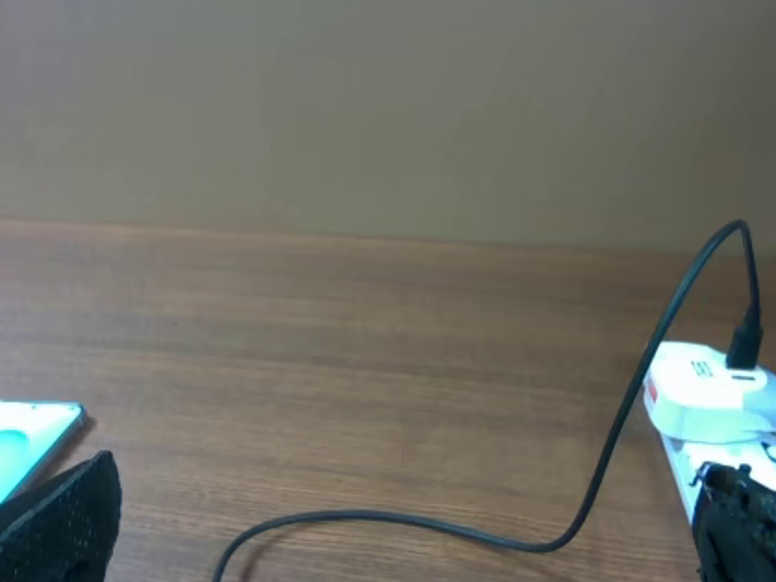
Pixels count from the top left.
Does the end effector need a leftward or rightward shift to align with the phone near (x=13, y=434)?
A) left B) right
A

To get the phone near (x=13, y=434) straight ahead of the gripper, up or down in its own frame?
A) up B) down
B

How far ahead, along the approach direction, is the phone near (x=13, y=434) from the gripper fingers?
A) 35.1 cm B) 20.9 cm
B

